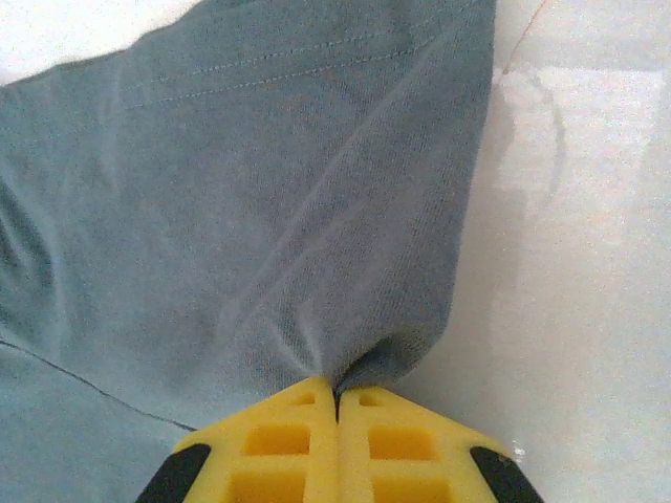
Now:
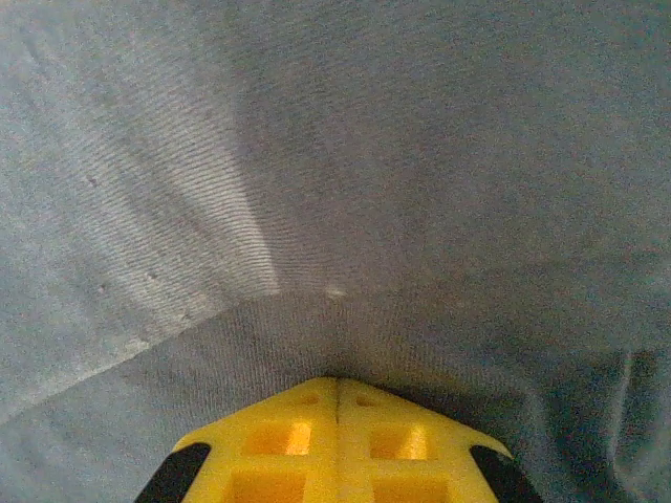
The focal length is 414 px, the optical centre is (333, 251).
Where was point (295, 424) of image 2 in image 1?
moved
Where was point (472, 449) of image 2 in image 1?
on the gripper
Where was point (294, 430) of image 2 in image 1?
moved
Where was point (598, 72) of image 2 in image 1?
out of view
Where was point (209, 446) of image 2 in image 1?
on the gripper
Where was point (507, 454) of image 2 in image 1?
on the gripper
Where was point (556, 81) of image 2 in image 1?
out of view
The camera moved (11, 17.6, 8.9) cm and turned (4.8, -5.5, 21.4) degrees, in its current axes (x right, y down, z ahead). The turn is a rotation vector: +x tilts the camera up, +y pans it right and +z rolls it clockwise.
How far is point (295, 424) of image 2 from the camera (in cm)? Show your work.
Same point in image 1: it moved, so can't triangulate
Depth by eye ≈ 7.2 cm
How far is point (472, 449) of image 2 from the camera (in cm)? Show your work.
Same point in image 1: it moves with the camera, so can't triangulate
Depth by eye ≈ 6.3 cm
